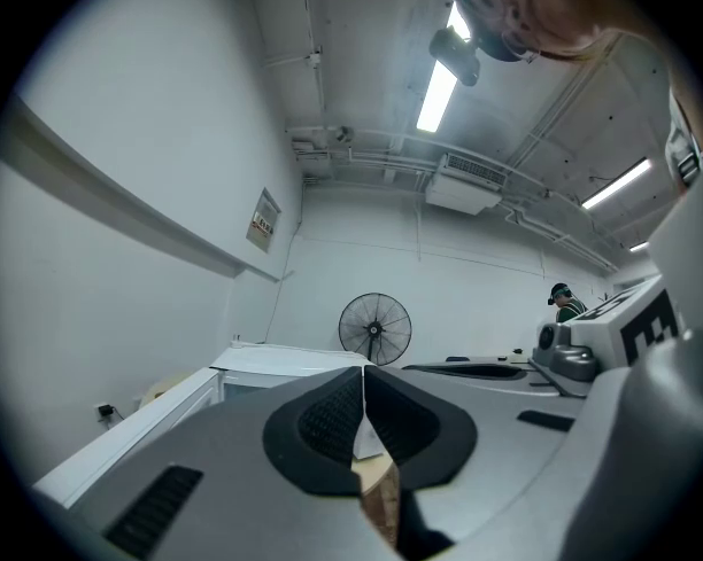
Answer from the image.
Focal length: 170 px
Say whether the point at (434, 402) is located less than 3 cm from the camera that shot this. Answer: No.
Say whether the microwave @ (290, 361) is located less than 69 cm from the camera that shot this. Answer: Yes.
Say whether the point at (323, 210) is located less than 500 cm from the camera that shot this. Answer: Yes.
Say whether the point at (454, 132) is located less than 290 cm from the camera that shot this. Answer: Yes.
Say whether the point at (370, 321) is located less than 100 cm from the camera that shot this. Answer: No.
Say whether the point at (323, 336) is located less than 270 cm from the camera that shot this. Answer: Yes.
